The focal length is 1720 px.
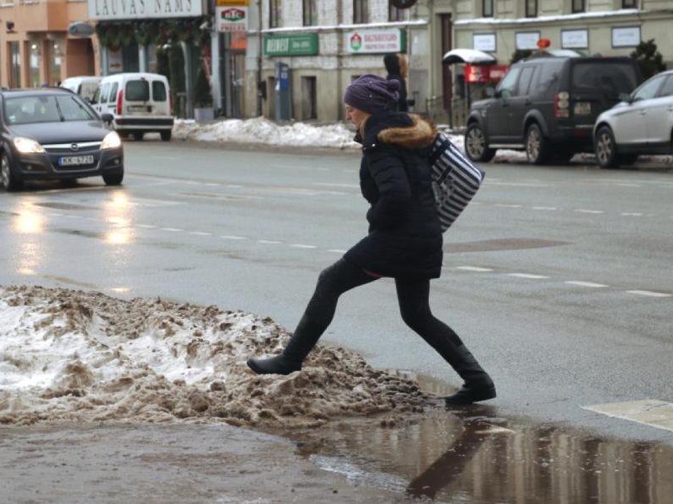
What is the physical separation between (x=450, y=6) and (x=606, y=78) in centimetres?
1852

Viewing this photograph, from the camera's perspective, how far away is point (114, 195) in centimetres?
2476

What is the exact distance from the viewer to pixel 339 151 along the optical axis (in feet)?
131

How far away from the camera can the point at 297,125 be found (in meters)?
45.1

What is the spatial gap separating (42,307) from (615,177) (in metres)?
17.5

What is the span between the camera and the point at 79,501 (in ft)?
19.9

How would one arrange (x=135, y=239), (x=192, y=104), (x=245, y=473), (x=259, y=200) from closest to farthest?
(x=245, y=473) < (x=135, y=239) < (x=259, y=200) < (x=192, y=104)

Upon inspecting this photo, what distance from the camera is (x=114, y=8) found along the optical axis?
6920 centimetres

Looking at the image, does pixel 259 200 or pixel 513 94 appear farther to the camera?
pixel 513 94

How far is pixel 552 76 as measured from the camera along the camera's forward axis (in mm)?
30944

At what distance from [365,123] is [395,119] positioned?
6.1 inches

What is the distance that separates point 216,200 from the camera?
23.1 m

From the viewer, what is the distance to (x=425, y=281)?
8.32 m

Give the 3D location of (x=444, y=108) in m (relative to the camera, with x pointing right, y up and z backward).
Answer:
(3.06, 4.09, -48.86)

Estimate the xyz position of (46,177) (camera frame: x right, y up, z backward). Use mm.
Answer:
(-4343, 1124, -25773)

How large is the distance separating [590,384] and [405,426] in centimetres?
145

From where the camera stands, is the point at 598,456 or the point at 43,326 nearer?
the point at 598,456

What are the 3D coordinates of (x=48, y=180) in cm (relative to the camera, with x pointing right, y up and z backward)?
(-445, 111, -2657)

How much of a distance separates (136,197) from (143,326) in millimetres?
14572

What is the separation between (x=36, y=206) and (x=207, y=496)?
1720 cm

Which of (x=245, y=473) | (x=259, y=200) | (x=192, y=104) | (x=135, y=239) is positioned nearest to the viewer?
(x=245, y=473)

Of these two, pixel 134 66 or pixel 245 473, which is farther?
pixel 134 66

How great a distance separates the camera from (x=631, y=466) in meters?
6.68
